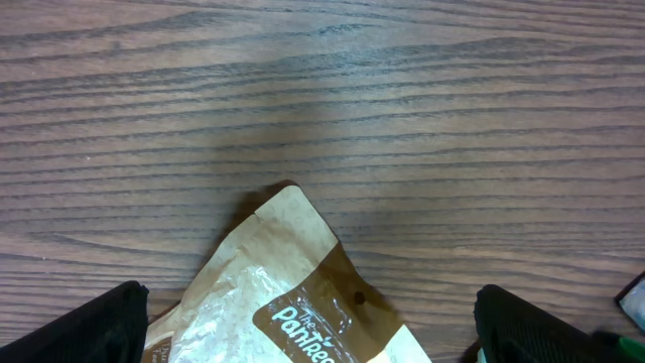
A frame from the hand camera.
how far up or down should you move the gripper, in its own frame, to line up on the packet at (278, 306)?
Options: up 5.8cm | down 5.8cm

down 5.8cm

how much do we shift the wrist sideways to center the fingers on the packet at (278, 306)
Options: right 2.1cm | left 2.1cm

left 2.1cm

Would the gripper still be short of the packet at (278, 306) after advancing 13cm in the direction it points?
Options: Yes | No

No

